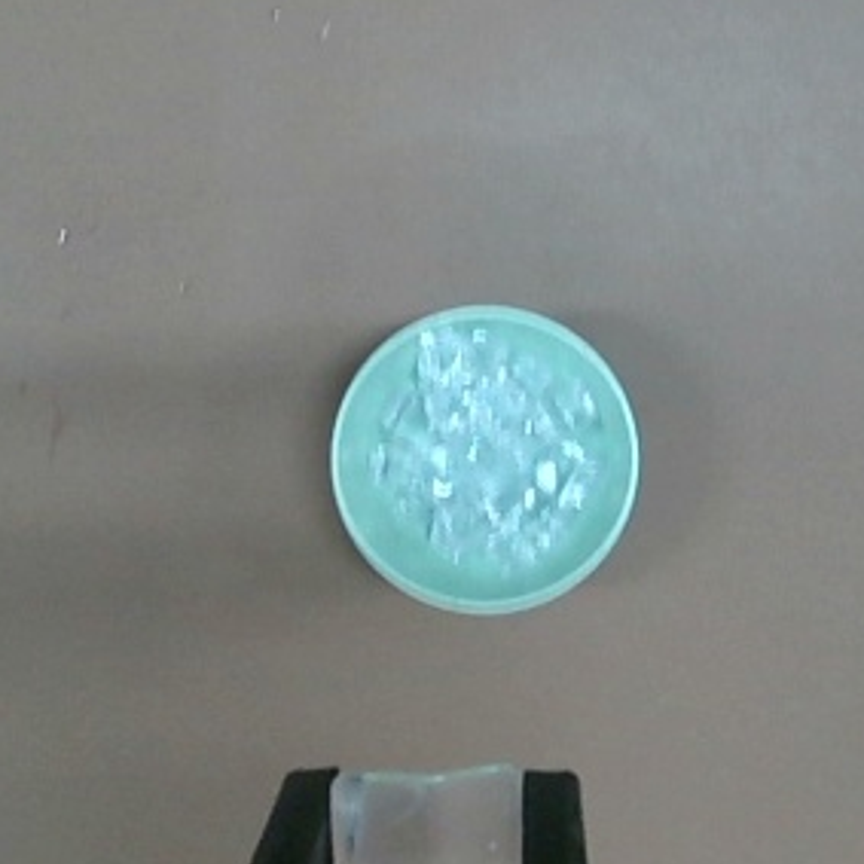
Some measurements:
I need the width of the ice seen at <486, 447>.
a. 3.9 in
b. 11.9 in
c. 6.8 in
a. 3.9 in
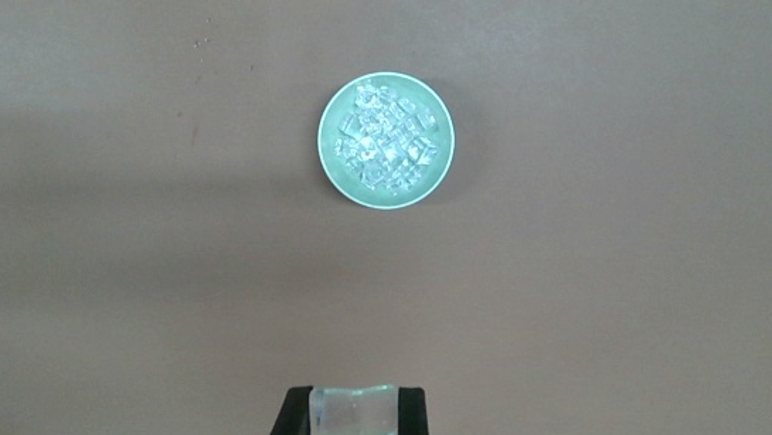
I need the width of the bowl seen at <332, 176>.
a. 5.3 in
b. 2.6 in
a. 5.3 in
